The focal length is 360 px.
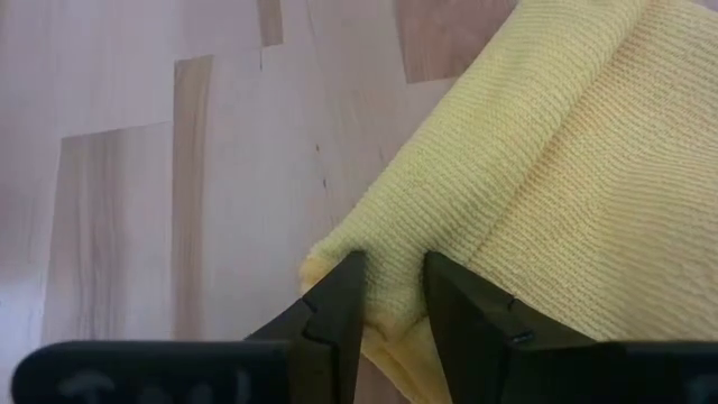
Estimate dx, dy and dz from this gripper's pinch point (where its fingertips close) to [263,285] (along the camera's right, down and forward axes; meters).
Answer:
(-0.043, 0.009, 0.014)

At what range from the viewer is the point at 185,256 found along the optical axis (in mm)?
127

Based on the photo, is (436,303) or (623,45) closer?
(436,303)

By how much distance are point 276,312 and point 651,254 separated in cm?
11.8

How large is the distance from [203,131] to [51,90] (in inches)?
2.64

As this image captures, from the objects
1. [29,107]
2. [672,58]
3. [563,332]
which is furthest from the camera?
[29,107]

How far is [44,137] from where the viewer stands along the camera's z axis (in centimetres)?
13.9

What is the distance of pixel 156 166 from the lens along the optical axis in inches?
5.28

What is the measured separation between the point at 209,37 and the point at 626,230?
164 mm

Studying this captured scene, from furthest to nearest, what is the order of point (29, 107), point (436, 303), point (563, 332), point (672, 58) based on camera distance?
point (29, 107)
point (672, 58)
point (436, 303)
point (563, 332)

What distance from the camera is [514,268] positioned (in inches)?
4.29

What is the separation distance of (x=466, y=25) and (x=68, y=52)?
15.9cm

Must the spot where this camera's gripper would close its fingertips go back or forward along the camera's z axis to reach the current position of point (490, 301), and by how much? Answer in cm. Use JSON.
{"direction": "back", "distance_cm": 3.6}

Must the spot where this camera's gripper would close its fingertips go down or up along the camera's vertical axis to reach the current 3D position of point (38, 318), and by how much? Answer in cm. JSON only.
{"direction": "down", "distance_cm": 2.1}

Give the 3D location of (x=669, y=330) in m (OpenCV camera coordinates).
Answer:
(0.086, 0.035, 0.100)

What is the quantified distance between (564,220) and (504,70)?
52mm

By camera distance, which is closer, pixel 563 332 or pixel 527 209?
pixel 563 332

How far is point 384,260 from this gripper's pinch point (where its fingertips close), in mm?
8

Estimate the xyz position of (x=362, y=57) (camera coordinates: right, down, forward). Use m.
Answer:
(0.001, -0.055, 0.138)

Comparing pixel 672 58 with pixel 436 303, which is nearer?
pixel 436 303

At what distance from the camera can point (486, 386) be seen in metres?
0.067

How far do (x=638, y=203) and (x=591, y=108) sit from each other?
0.111 ft

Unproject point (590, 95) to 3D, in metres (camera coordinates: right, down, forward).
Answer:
(0.076, -0.036, 0.119)

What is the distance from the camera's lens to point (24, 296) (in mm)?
126

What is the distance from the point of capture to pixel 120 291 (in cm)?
12.6

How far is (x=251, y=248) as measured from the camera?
0.414 ft

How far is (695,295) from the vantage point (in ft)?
0.327
